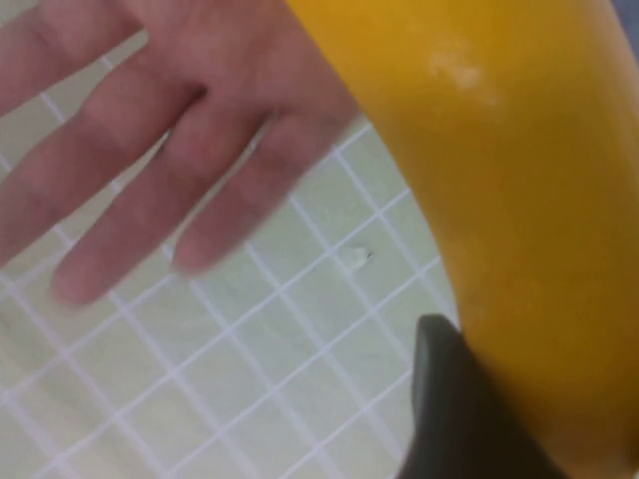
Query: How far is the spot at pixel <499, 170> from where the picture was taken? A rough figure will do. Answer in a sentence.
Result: Seen from the camera, the spot at pixel <499, 170> lies at a depth of 8 centimetres.
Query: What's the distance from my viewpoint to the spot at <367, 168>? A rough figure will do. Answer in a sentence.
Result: The spot at <367, 168> is at a depth of 39 centimetres.
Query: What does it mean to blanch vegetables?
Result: Boil them briefly, then cool them in ice water
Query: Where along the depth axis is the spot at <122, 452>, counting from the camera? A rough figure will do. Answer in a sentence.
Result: The camera's distance to the spot at <122, 452> comes out to 36 centimetres.
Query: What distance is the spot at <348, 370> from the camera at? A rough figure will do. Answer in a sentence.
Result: Measured from the camera, the spot at <348, 370> is 39 centimetres away.
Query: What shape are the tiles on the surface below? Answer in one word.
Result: Square
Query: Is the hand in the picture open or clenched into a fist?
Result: The hand is open with its fingers extended.
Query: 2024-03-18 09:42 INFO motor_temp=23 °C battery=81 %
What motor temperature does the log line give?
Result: 23 °C
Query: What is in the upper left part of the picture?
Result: A person's hand
